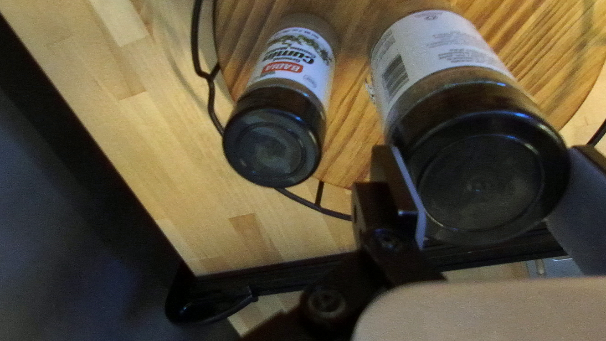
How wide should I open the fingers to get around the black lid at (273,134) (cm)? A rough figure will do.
My estimate is 4 cm.

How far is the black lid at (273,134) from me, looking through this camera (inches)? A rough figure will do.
Somewhere near 8 in.

